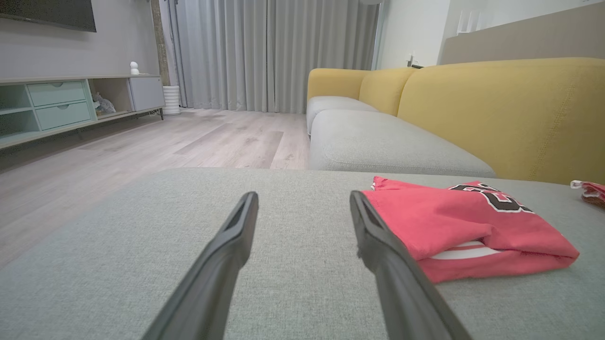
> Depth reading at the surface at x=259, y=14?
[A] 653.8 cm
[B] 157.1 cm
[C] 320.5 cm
[C]
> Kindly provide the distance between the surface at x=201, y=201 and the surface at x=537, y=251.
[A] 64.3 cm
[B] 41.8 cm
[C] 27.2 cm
[B]
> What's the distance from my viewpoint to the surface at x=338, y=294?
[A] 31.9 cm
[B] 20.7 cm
[B]
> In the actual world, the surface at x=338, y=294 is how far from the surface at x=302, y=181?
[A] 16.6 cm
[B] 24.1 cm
[B]
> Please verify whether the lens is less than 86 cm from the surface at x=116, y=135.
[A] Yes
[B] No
[B]
